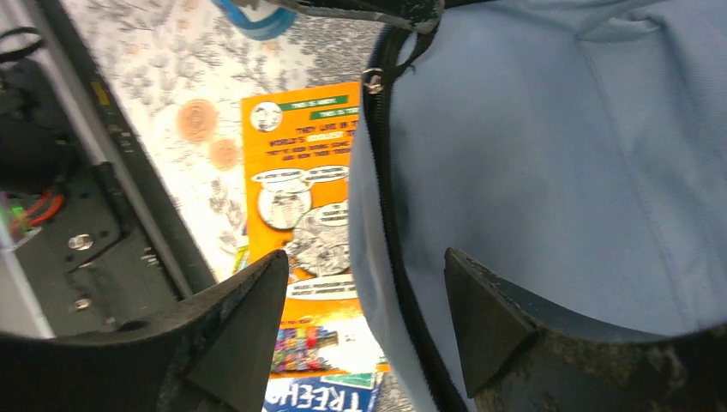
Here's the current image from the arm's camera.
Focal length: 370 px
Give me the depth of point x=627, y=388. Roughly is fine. Around 5 cm.
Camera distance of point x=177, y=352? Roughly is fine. Close to 6 cm.
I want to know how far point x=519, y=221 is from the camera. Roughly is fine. Maybe 20 cm.
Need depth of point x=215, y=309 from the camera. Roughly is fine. I'd estimate 8 cm.
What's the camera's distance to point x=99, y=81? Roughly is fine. It's about 34 cm away.
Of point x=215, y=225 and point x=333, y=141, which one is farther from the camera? Point x=215, y=225 is further.
